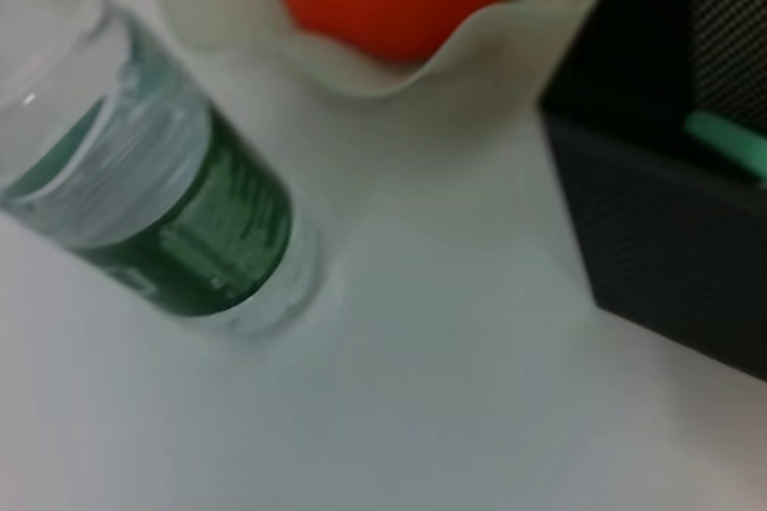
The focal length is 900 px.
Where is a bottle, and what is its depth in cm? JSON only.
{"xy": [66, 116], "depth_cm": 19.7}
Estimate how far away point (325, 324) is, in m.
0.292
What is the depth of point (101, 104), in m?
0.200
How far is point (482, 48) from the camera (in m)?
0.310
